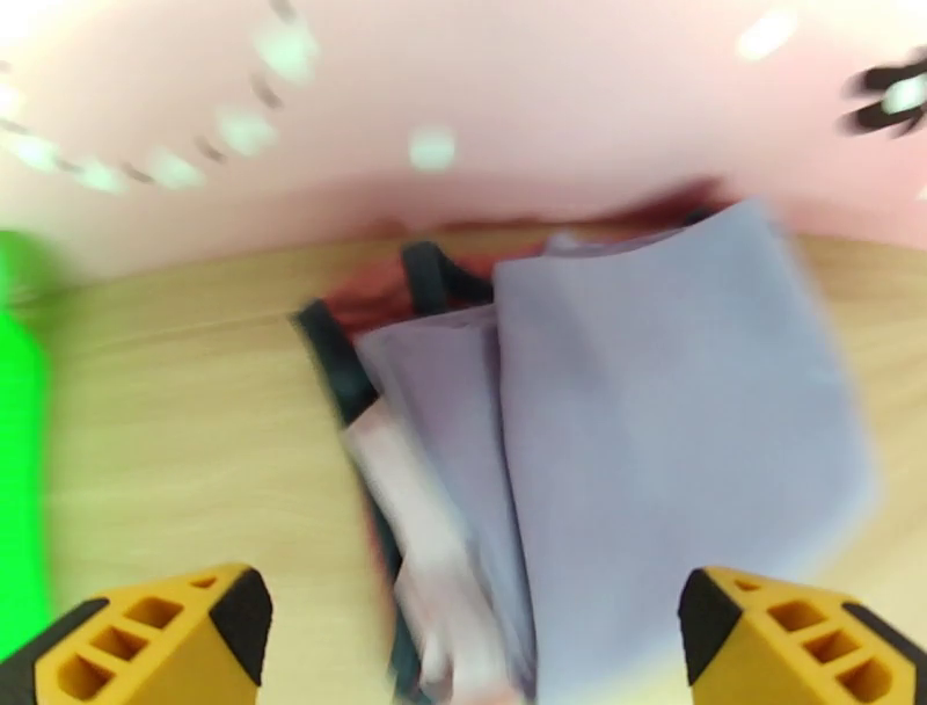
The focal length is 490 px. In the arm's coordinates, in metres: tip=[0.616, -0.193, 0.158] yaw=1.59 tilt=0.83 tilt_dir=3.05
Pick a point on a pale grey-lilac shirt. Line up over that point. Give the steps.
Pale grey-lilac shirt: at (672, 429)
Going straight down, the gripper lands at: (444, 567)
Offset right in the picture ≈ 0.105 m
Offset up in the picture ≈ 0.057 m
Picture right, in the arm's axes = (cos(yaw), sin(yaw)) = (cos(1.59), sin(1.59)) = (-0.019, 1.000)
Picture up, in the arm's axes = (-sin(yaw), cos(yaw)) = (-1.000, -0.019)
Move = offset right × picture right + offset up × picture up = 0.105 × (-0.019, 1.000) + 0.057 × (-1.000, -0.019) = (-0.059, 0.104) m
New position = tip + move = (0.616, -0.193) + (-0.059, 0.104) = (0.557, -0.089) m
Distance to move = √((-0.059)² + 0.104²) = 0.120 m
Lined up already (within 0.02 m)? 0.120 ≥ 0.02, so no
